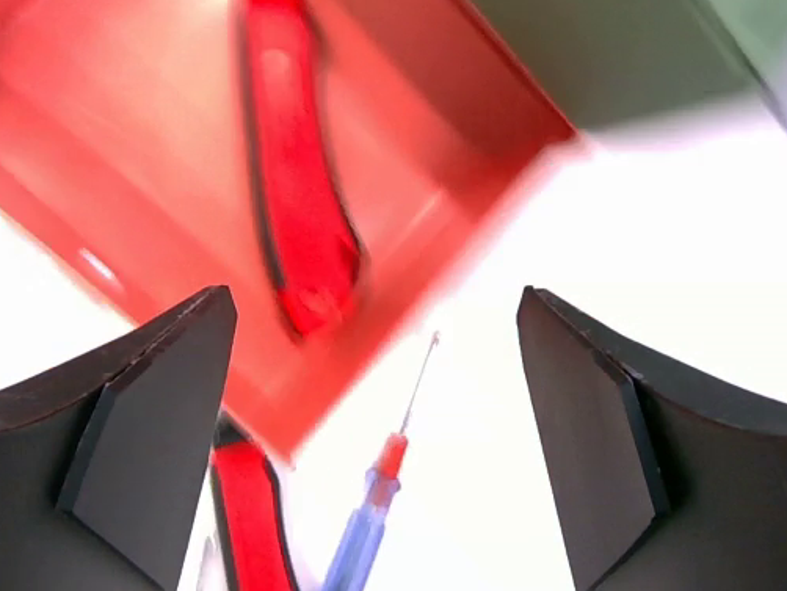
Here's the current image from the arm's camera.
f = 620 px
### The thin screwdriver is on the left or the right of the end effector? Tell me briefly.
Left, judging by the image.

